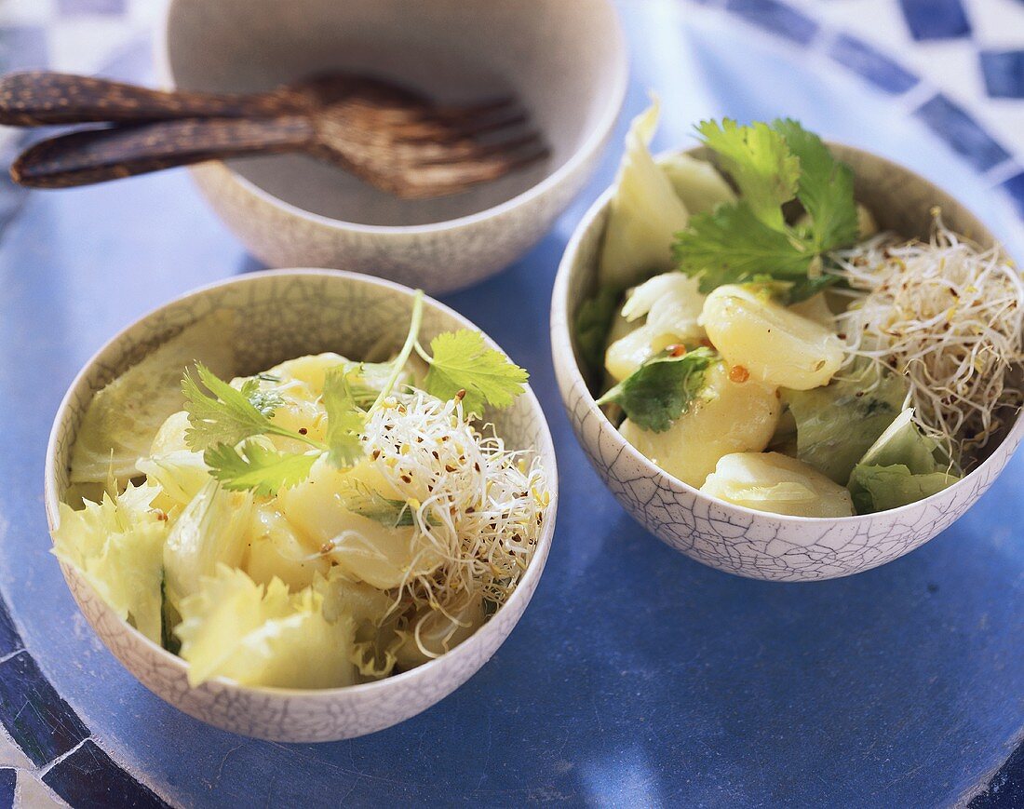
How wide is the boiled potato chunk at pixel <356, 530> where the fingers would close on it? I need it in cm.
2.5
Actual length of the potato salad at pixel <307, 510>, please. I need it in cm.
13.2
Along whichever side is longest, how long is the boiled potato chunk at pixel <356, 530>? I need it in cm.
4.1
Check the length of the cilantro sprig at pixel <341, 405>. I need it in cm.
9.1
